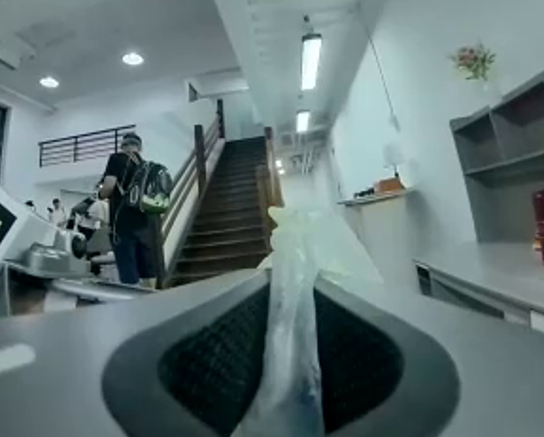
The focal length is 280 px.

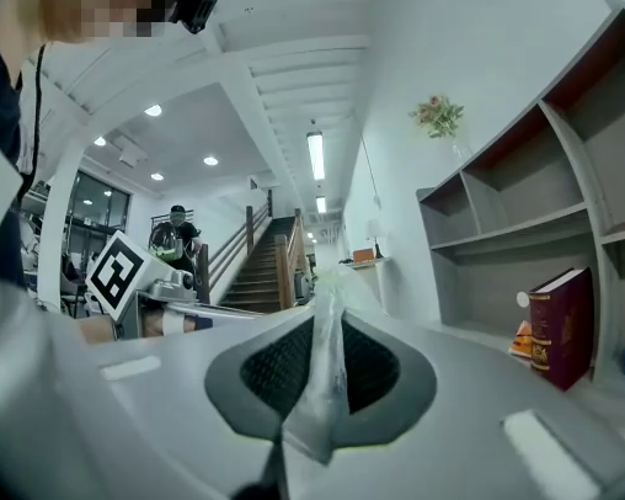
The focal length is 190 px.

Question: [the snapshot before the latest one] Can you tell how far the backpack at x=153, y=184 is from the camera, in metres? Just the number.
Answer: 2.23

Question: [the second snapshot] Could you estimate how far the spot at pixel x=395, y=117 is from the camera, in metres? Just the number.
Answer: 0.96

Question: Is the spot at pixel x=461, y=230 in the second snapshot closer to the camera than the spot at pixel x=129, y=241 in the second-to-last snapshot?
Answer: yes

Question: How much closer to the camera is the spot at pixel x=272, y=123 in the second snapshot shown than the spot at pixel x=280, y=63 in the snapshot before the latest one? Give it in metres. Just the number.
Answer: 1.07

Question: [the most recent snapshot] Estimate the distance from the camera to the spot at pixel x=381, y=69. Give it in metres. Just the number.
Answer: 0.90

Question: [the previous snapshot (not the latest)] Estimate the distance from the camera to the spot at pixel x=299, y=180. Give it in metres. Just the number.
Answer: 5.29

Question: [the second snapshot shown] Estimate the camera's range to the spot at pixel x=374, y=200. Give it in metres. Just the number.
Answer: 1.77

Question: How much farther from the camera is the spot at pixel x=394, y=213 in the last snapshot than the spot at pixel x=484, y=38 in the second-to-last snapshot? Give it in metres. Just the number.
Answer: 0.48

